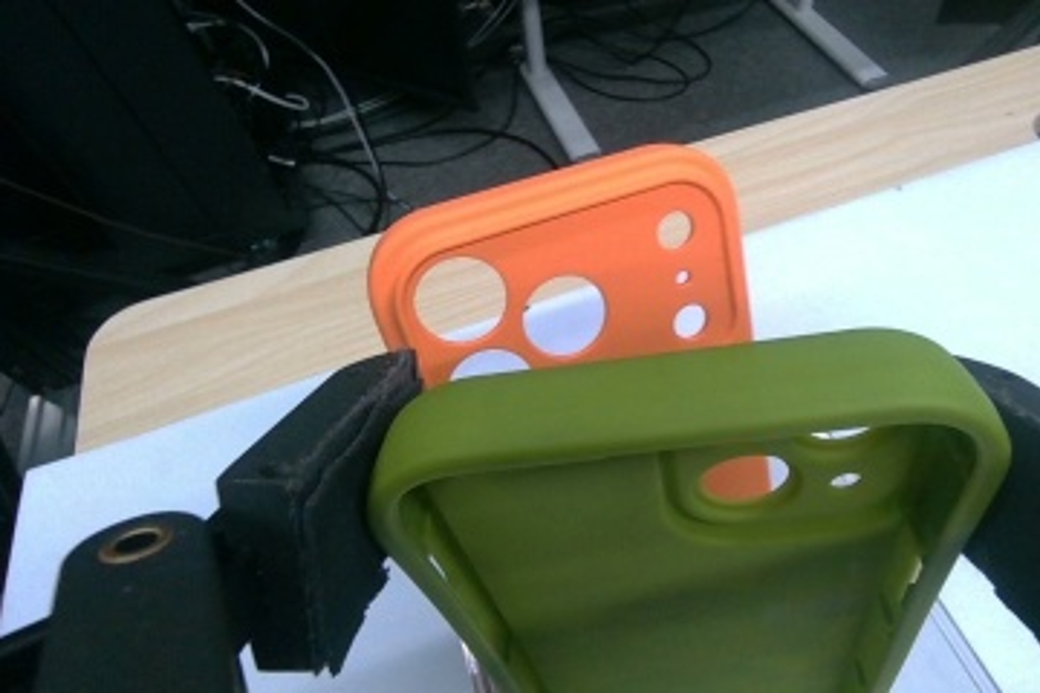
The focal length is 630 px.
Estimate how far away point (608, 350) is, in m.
0.130
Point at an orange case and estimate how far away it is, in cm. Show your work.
Location: (579, 261)
Edges: (371, 291), (740, 236)
Size in the image = sqrt((740 - 371)**2 + (291 - 236)**2) = 373 px
Physical size ~ 6.9 cm
Depth = focal length * physical size / size in the image = 630 * 6.9 / 373 = 11.7 cm
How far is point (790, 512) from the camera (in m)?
0.088
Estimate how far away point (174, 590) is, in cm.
5.4
